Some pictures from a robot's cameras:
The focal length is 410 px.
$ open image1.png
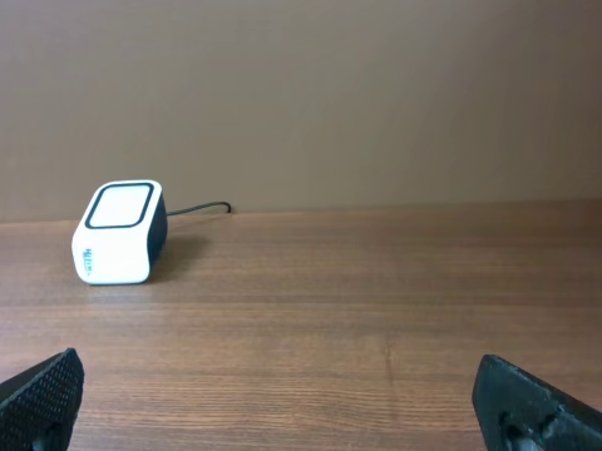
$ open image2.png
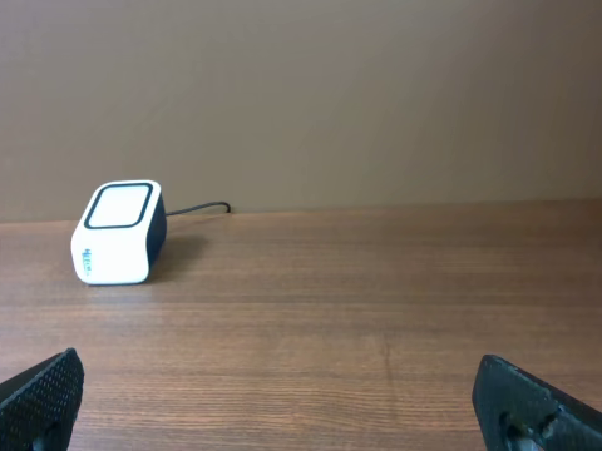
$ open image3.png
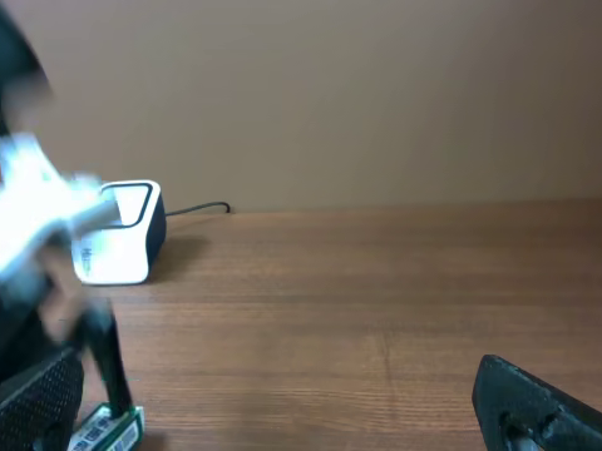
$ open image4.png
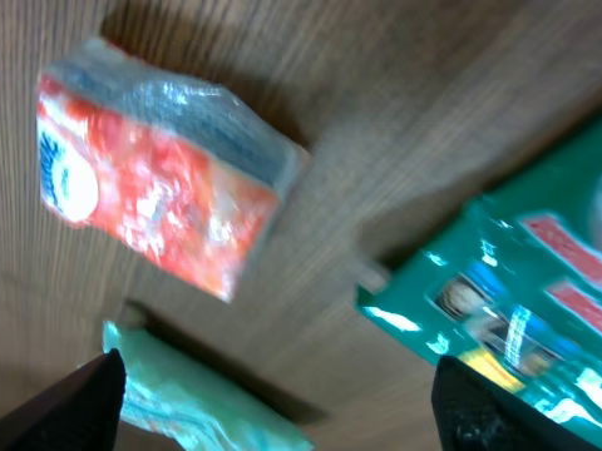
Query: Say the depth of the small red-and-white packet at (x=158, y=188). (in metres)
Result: Maybe 0.110 m.
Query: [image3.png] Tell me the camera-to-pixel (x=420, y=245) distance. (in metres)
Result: Approximately 0.518 m.
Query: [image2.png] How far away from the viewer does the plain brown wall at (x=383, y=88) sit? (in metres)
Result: Roughly 0.550 m from the viewpoint.
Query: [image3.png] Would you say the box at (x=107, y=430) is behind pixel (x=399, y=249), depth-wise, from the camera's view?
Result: No.
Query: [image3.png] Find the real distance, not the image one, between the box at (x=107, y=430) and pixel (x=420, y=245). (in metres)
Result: About 0.397 m.
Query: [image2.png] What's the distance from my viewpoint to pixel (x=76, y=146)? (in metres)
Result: Looks like 0.587 m.
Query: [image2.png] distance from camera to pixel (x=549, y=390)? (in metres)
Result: I'd say 0.076 m.
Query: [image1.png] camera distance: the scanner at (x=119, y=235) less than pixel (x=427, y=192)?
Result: Yes.
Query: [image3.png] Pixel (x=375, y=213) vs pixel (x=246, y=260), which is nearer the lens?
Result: That would be pixel (x=246, y=260).
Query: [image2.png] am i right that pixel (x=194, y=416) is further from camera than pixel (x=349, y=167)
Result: No.
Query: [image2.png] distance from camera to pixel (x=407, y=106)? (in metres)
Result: Depth: 0.561 m.
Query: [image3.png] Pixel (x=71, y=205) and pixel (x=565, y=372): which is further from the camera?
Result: Pixel (x=565, y=372), I'd say.
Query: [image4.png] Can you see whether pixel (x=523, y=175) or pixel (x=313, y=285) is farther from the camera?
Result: Pixel (x=313, y=285), it's more distant.
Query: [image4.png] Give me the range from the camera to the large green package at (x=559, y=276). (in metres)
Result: Roughly 0.115 m from the viewpoint.
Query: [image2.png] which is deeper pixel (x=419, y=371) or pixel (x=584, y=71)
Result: My answer is pixel (x=584, y=71).
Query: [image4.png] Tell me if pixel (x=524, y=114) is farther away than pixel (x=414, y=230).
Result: No.
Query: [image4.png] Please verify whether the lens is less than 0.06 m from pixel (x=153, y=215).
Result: No.
